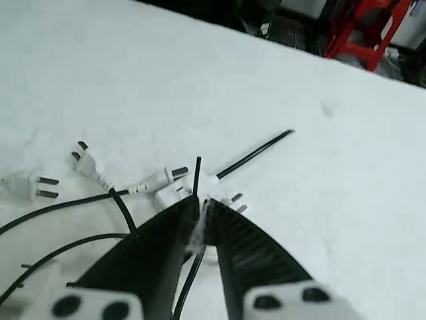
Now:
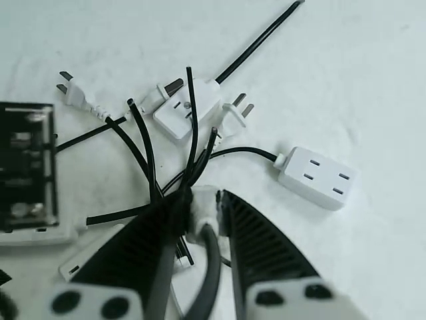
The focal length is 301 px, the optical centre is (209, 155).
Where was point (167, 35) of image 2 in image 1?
[180, 132]
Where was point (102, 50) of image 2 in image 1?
[121, 132]
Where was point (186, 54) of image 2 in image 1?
[193, 150]
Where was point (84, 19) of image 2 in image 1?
[112, 105]
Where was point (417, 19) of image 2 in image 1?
[384, 163]
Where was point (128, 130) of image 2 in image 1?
[128, 202]
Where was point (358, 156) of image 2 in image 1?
[335, 269]
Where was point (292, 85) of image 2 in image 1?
[280, 193]
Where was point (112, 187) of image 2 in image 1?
[97, 256]
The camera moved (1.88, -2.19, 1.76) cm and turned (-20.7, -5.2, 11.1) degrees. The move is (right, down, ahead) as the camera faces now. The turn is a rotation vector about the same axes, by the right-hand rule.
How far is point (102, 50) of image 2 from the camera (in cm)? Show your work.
In image 1: (121, 132)
Lens distortion: small
With the camera's turn undone = (121, 132) rotated by (20.7, 5.2, -11.1) degrees = (130, 34)
Parallax in x = 130 - 102 = 28 px
Pixels from centre = 130 - 209 = -79 px
Depth = (focal length * move right - pixels from centre * move ahead) / parallax = (301 * 1.88 - (-79) * 1.76) / 28 = (565.88 - (-139.04)) / 28 = 704.92 / 28 = 25.2 cm
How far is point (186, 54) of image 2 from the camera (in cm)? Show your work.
In image 1: (193, 150)
Lens distortion: small
With the camera's turn undone = (193, 150) rotated by (20.7, 5.2, -11.1) degrees = (208, 37)
Parallax in x = 208 - 186 = 22 px
Pixels from centre = 208 - 209 = -1 px
Depth = (focal length * move right - pixels from centre * move ahead) / parallax = (301 * 1.88 - (-1) * 1.76) / 22 = (565.88 - (-1.76)) / 22 = 567.64 / 22 = 25.8 cm
